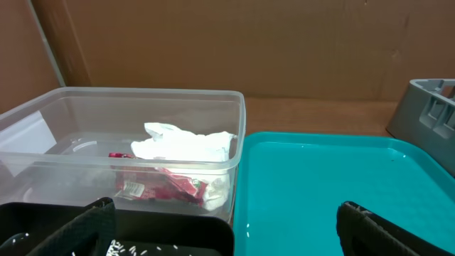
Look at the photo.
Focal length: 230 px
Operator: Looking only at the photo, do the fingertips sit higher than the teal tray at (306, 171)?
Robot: No.
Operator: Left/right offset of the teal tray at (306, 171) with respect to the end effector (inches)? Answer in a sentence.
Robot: The lateral move that lines the hand up with the teal tray at (306, 171) is 4.7 in right.
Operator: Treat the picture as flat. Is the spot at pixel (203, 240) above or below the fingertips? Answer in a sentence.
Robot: In the picture, the spot at pixel (203, 240) is below the fingertips.
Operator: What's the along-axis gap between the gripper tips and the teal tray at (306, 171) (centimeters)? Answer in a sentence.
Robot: The forward distance from the fingertips along the gripper's axis to the teal tray at (306, 171) is 22.3 cm.
